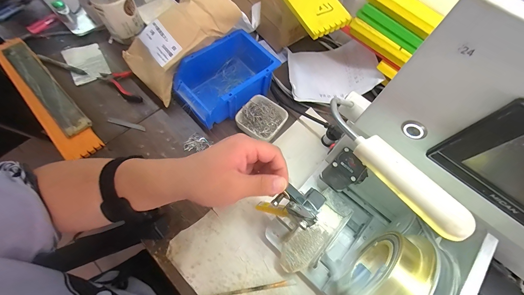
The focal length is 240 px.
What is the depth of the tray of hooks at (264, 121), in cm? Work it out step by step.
Opposite edges: (242, 106), (277, 133)
True size ≈ 8.6 cm
Apparent size = √((277 − 242)² + (133 − 106)²) = 44 px
Distance = focal length × true size / apparent size = 240 × 8.6 / 44 = 46.9 cm
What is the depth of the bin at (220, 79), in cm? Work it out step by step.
Opposite edges: (185, 107), (265, 48)
True size ≈ 19.8 cm
Apparent size = √((265 − 185)² + (107 − 48)²) = 99 px
Distance = focal length × true size / apparent size = 240 × 19.8 / 99 = 48.0 cm
